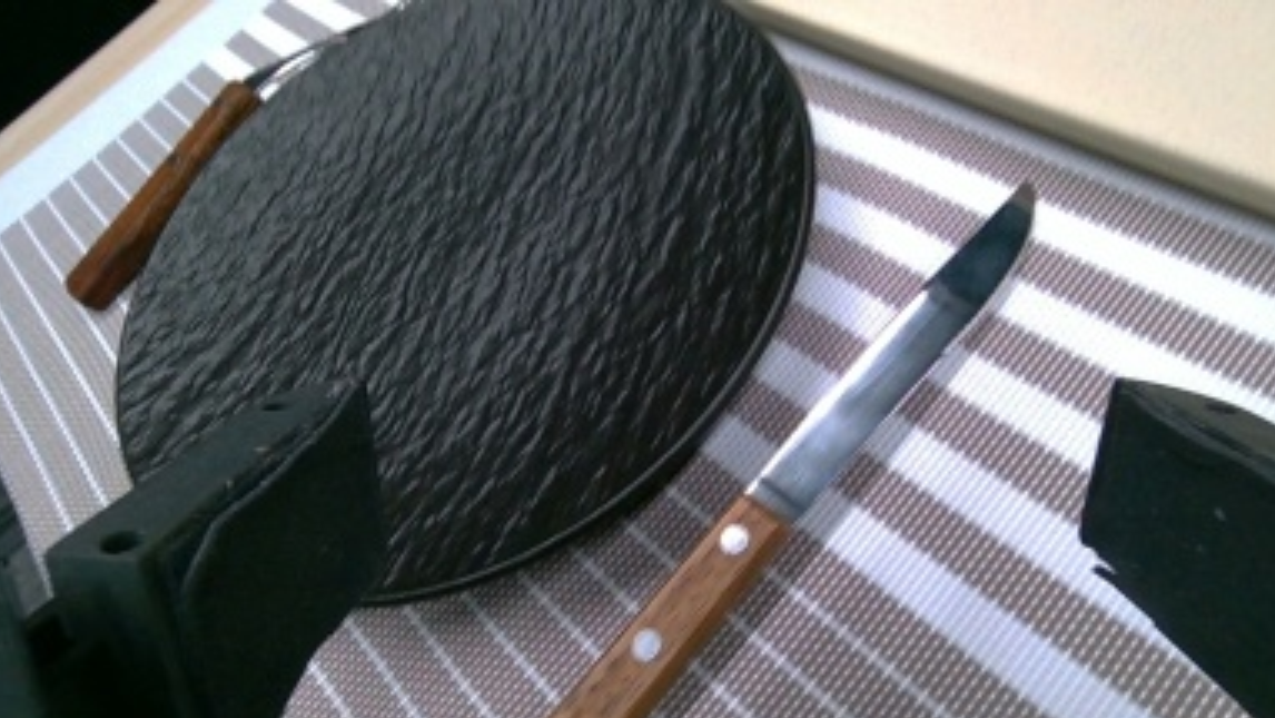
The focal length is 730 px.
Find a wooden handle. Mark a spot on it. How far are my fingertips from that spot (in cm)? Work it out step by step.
Where the fingertips would meet: at (742, 449), depth ≈ 11.4 cm
Wooden handle: at (108, 268), depth ≈ 25.4 cm
Ahead = object depth - fingertip depth = 25.4 - 11.4 = 14.0 cm
Right of the fingertips ≈ -21.2 cm
Down from the fingertips ≈ -5.4 cm
Total distance = √(ahead² + right² + down²) = √(14.0² + (-21.2)² + (-5.4)²) = 26.0 cm
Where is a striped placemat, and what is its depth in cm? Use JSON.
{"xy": [929, 669], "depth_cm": 14.0}
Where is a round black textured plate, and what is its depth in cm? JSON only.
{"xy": [492, 225], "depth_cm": 21.3}
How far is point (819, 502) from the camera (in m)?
0.160
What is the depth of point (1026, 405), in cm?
15.7
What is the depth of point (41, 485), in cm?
22.6
